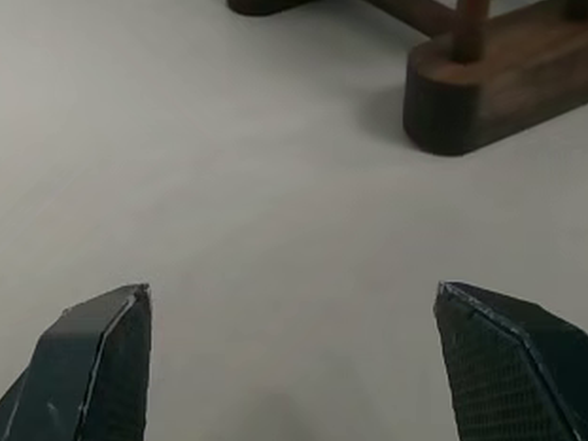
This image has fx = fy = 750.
Q: Need to know the nearer one: the surface at (148, 233) or the surface at (252, 80).
A: the surface at (148, 233)
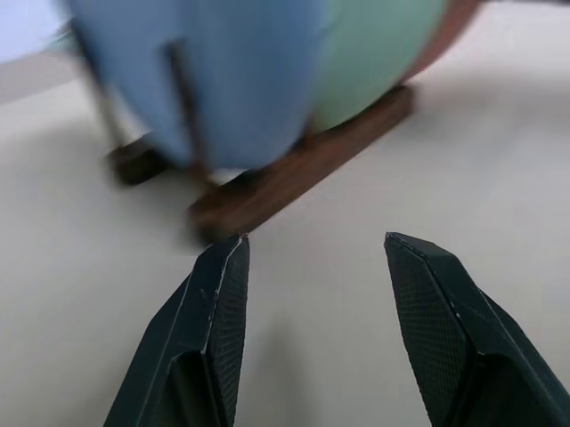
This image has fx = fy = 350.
Q: Need to know the nearer one: the surface at (193, 331) or the surface at (161, 168).
A: the surface at (193, 331)
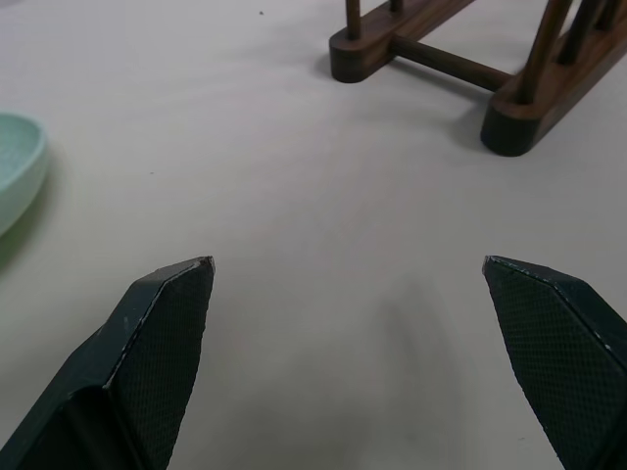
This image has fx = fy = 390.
Q: Need to know the nearer one: the surface at (105, 348) or the surface at (281, 166).
A: the surface at (105, 348)
